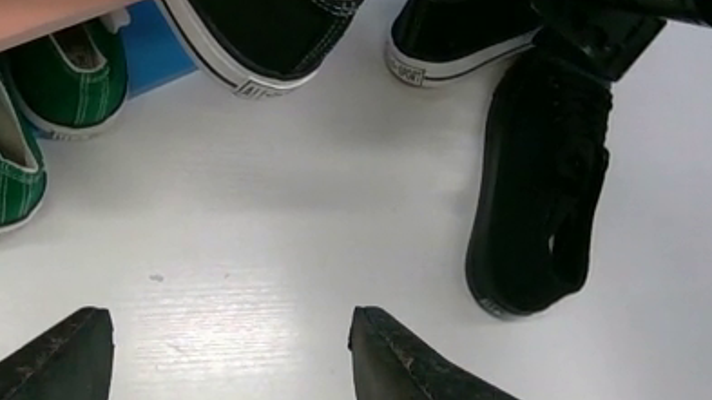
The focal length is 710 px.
**Is the breadth of the all-black shoe @ x=546, y=156 smaller than 10 centimeters? (yes/no)**
yes

**For this image, determine the depth of the all-black shoe @ x=546, y=156. I need it in centimetres. Round it. Leave out the unit.**
51

